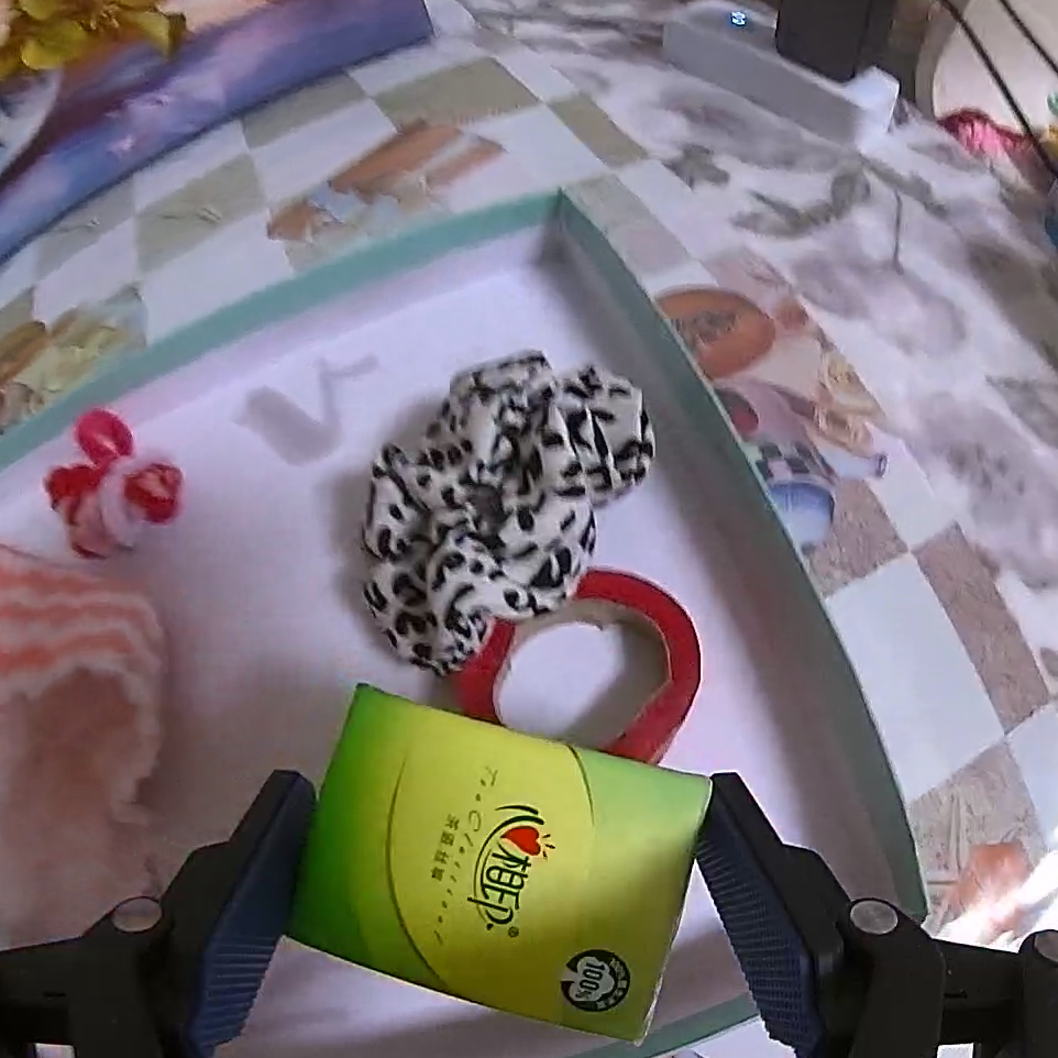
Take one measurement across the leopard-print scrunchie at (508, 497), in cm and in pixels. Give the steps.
Physical size: about 8.2 cm
Edge pixels: (393, 651), (575, 368)
Size in the image = sqrt((575 - 393)^2 + (651 - 368)^2) = 336 px
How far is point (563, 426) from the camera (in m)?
0.142
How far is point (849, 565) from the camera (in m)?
0.170
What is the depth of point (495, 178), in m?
0.233
